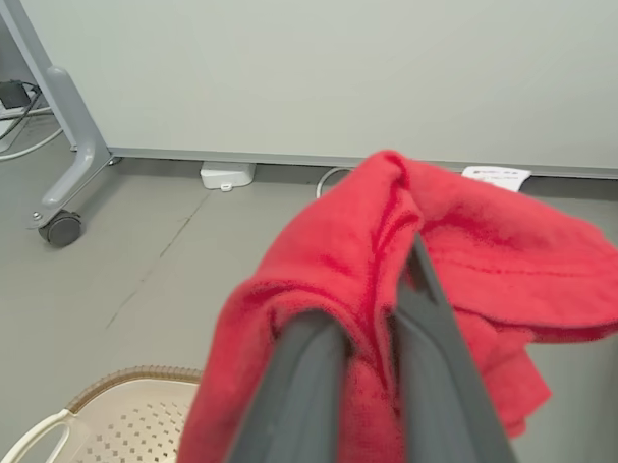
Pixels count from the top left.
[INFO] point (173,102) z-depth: 83.5 centimeters
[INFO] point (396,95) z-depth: 70.1 centimeters
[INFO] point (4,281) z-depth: 85.7 centimeters
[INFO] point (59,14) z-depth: 78.1 centimeters
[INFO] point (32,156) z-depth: 114.8 centimeters
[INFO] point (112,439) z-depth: 51.7 centimeters
